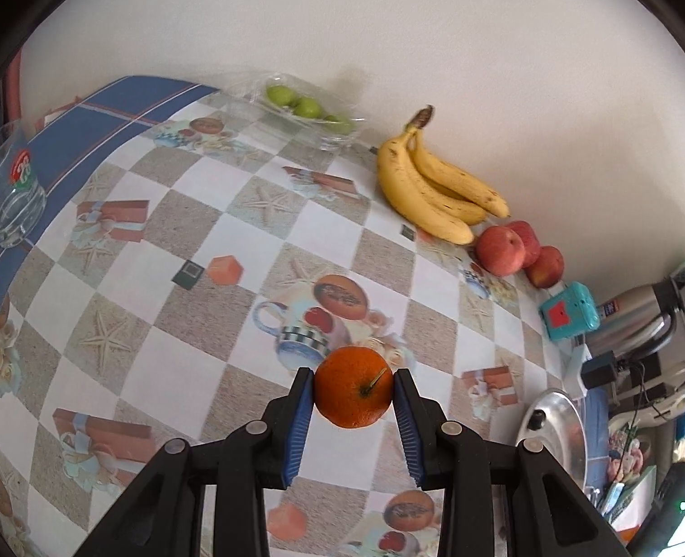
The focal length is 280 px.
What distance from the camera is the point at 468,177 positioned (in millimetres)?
342

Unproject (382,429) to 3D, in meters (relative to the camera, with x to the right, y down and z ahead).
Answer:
(0.032, 0.120, 0.198)

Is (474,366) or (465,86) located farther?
(465,86)

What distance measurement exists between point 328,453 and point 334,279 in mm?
148

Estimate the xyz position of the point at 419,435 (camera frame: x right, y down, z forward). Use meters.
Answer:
(0.022, 0.045, 0.069)

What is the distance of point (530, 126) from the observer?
0.311 metres

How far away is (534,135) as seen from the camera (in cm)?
32.0

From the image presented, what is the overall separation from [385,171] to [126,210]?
290 millimetres

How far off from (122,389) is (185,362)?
0.056 meters

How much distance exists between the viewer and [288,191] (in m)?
0.285

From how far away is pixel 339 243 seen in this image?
0.276 meters

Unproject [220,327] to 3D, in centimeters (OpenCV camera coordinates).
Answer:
(-9.2, 3.6, 19.3)

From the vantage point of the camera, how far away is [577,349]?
1.221ft

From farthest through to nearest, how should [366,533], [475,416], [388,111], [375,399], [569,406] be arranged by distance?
1. [388,111]
2. [569,406]
3. [475,416]
4. [366,533]
5. [375,399]

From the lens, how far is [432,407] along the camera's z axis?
0.276 ft

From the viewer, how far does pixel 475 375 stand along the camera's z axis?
0.260 metres

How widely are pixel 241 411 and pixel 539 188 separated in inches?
20.80

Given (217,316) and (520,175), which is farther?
(520,175)

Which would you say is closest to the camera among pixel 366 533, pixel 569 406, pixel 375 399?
pixel 375 399

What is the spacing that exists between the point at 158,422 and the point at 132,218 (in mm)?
181

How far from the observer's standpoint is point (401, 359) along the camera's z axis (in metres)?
0.237

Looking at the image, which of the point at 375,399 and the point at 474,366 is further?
the point at 474,366

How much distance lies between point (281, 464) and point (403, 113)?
1.451 ft
